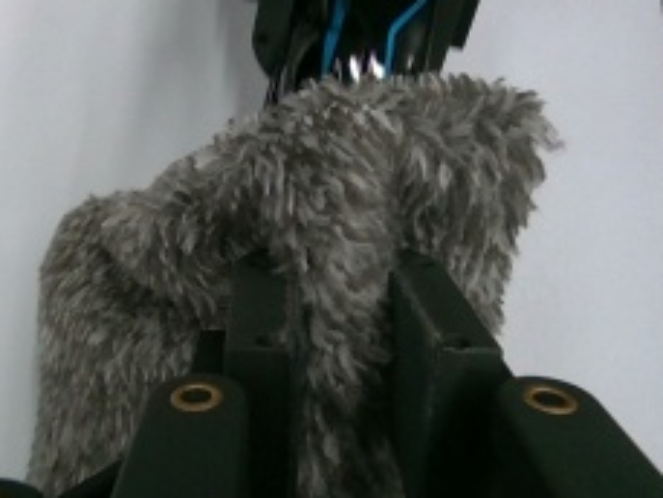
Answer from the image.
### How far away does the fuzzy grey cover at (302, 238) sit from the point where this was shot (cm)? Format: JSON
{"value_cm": 9.4}

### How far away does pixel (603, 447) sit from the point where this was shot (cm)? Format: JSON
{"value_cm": 6.6}

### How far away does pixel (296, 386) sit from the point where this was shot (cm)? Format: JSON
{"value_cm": 8.4}

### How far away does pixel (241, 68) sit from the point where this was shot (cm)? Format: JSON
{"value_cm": 20.4}

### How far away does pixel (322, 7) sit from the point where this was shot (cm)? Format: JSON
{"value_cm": 16.5}

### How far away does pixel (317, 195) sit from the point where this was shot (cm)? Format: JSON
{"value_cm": 9.5}

